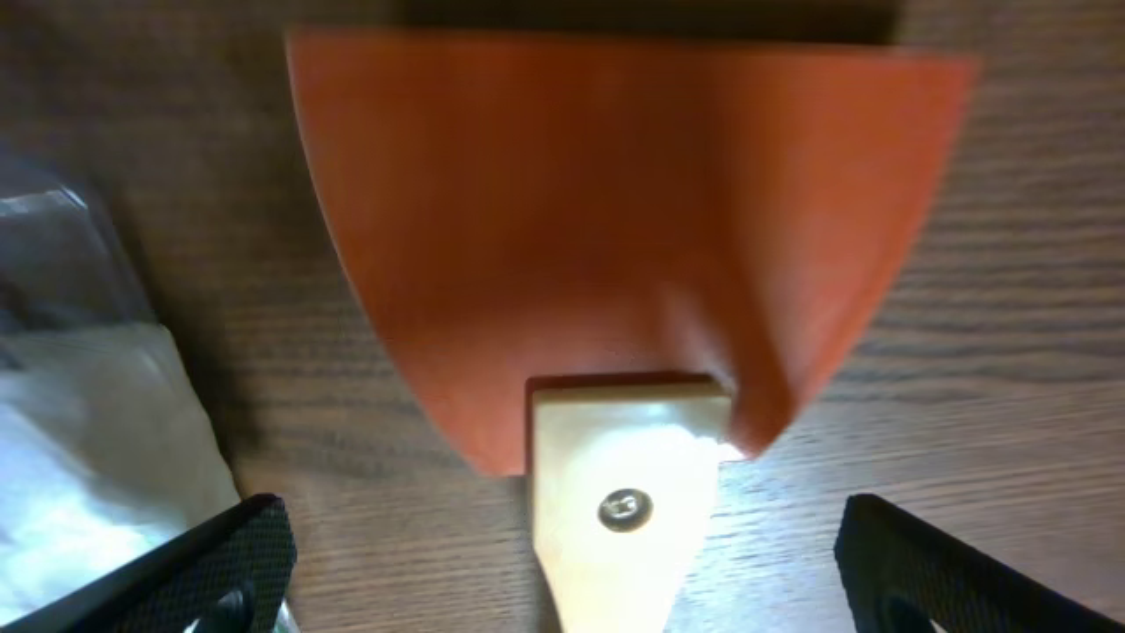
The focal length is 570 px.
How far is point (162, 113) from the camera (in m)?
0.086
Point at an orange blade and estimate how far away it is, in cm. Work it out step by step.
Position in the image: (619, 208)
Opposite edges: (337, 249), (899, 265)
Apparent size = sqrt((899 - 337)^2 + (265 - 249)^2) = 562 px
True size ≈ 9.0 cm
Distance from the camera = focal length * true size / apparent size = 570 * 9.0 / 562 = 9.1 cm
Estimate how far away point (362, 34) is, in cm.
8.6
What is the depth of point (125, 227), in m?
0.091
